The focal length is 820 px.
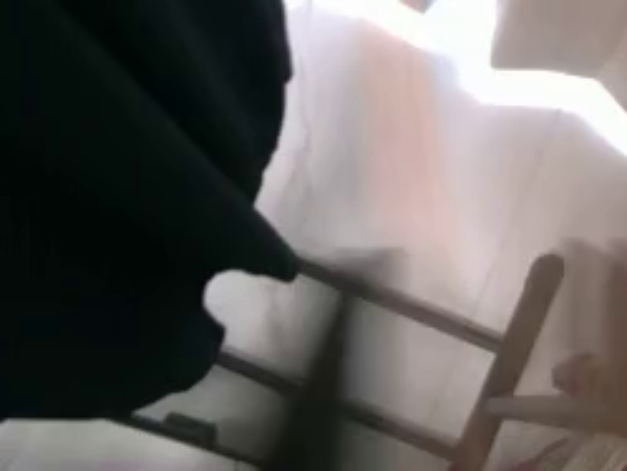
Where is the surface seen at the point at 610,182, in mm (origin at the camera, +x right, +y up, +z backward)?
(397, 71, -1057)

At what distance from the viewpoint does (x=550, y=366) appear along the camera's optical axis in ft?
3.392

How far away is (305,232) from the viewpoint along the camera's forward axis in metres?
1.065

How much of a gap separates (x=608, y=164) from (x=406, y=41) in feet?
1.034

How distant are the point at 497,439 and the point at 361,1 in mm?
601

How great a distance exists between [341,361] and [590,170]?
417 mm

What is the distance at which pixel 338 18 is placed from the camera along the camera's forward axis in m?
1.101

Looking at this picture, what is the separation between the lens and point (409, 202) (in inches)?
41.87

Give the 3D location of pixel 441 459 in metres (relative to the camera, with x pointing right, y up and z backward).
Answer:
(0.167, -0.291, -1.031)

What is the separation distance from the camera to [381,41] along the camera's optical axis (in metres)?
1.098

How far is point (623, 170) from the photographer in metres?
1.058

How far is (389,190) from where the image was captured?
106.4cm

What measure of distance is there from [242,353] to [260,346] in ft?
0.079

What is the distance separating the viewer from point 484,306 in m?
1.045

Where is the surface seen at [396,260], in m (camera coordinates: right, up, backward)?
(0.109, -0.034, -1.051)

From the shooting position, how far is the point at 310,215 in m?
1.057
